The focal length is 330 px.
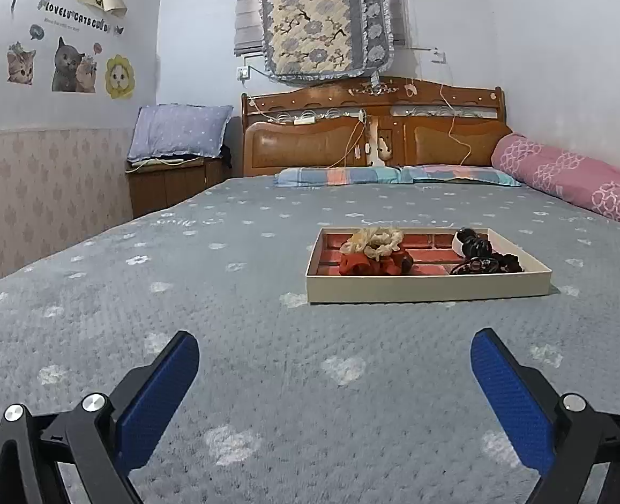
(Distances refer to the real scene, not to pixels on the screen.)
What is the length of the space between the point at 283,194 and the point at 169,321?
1.060 meters

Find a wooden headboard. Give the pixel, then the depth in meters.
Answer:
(373, 129), 1.926 meters

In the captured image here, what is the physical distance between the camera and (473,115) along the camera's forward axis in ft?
6.183

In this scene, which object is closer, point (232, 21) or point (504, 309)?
point (504, 309)

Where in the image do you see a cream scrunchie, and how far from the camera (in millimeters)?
(379, 242), 433 millimeters

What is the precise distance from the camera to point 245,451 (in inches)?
7.45

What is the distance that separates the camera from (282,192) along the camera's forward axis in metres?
1.406

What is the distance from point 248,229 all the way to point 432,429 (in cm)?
65.7

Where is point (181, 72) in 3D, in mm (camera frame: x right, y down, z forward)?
(-975, -1307, 2065)

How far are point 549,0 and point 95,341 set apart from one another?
2.162m

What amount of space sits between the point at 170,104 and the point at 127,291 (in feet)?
6.543

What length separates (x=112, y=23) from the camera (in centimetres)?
144.6

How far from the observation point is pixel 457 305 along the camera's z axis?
369 mm

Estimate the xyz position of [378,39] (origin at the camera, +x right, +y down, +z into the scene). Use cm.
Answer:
(40.7, -132.0, 172.6)

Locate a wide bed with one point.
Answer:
[278,328]

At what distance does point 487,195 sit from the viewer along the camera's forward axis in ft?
3.915

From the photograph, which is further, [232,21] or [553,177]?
[232,21]

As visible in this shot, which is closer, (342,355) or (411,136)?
(342,355)

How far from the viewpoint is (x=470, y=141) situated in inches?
71.03

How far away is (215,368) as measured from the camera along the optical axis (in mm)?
280
